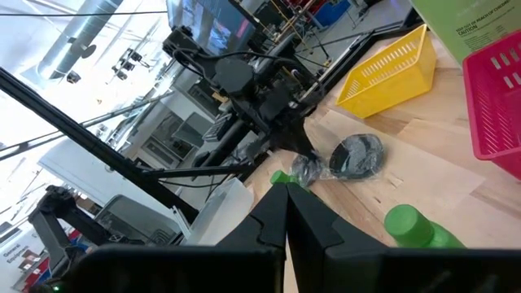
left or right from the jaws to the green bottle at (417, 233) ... right
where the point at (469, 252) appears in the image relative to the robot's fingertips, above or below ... below
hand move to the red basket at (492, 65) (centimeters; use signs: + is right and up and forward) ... (+22.9, +4.1, +18.8)
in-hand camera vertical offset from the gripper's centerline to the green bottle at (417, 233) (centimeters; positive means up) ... -4.4
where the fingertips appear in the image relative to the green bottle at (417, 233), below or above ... above
